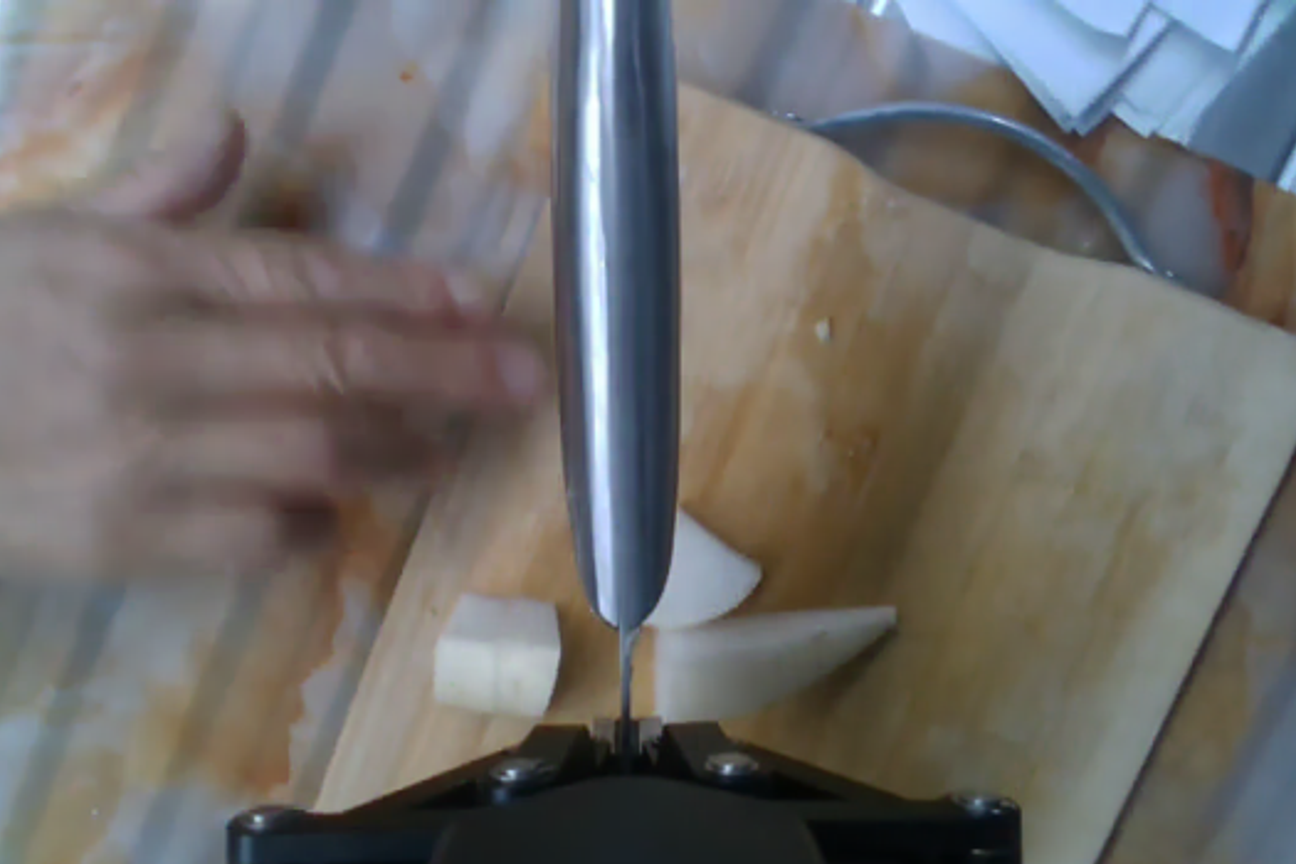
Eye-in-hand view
Is the white radish at column 741, row 662 more than 1 cm in width? Write 1 for yes and 0 for no.
1

